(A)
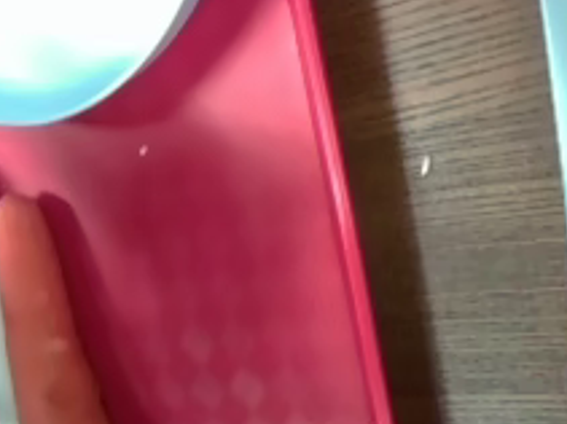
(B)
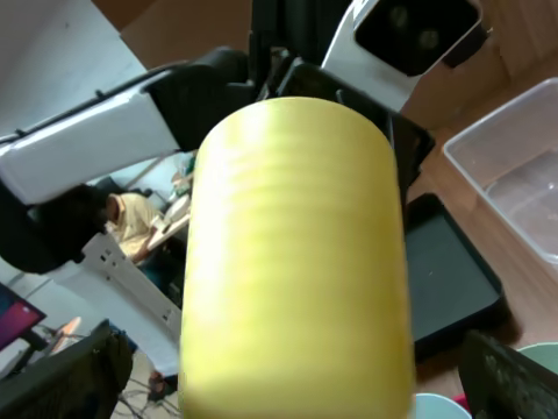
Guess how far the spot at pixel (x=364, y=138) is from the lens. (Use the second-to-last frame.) approximately 0.265 m
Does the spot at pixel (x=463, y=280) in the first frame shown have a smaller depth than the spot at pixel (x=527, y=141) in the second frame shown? yes
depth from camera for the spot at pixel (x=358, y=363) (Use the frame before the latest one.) approximately 0.279 m
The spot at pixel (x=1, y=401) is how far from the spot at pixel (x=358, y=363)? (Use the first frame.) approximately 0.151 m
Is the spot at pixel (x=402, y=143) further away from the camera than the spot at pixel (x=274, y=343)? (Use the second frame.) yes
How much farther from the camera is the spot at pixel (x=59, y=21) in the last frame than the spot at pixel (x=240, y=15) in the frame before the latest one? 2.119 m
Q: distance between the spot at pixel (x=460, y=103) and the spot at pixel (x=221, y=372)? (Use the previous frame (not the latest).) approximately 0.129 m
